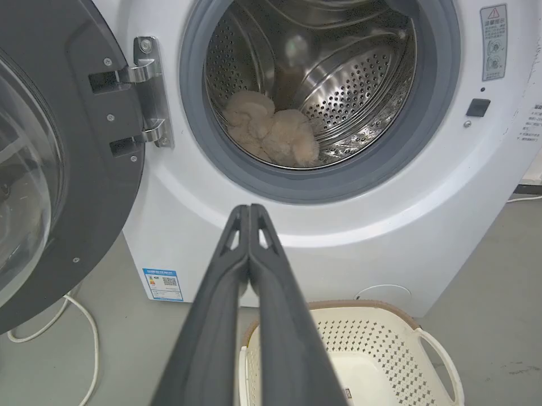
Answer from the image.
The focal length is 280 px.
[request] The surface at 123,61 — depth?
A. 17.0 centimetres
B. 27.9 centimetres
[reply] B
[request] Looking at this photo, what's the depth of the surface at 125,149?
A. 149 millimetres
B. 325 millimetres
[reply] B
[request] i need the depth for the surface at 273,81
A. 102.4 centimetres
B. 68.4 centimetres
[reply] B
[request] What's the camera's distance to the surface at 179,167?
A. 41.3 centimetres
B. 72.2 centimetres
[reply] A
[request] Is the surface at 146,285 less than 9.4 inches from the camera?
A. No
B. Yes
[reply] A
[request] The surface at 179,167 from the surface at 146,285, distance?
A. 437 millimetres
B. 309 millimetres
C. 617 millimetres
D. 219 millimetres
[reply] B
